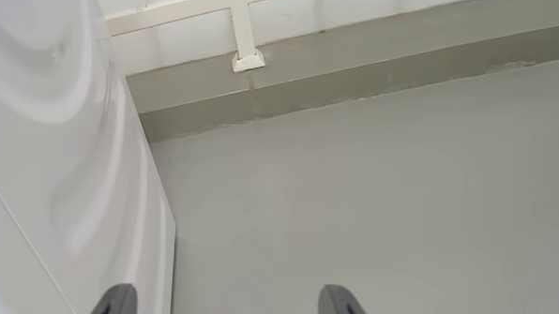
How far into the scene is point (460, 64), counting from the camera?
0.961 metres
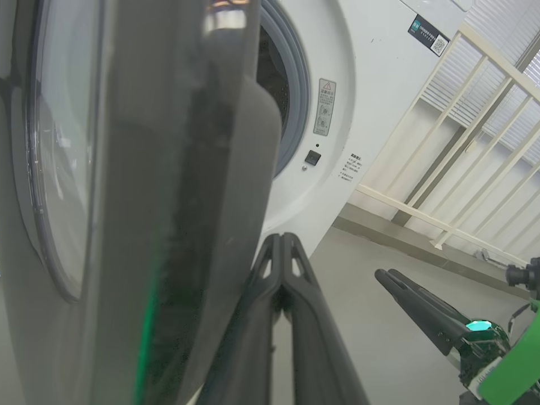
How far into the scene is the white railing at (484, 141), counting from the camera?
1.248 metres
